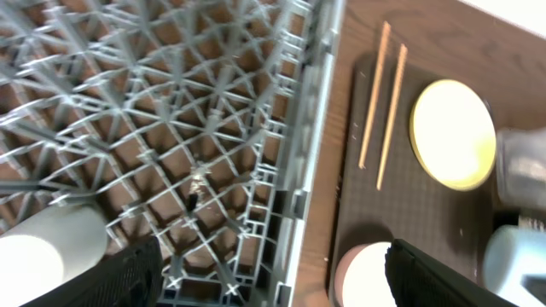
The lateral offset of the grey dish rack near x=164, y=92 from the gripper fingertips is 13.6cm to the left.
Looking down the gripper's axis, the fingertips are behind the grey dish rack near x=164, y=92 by 26.6cm.
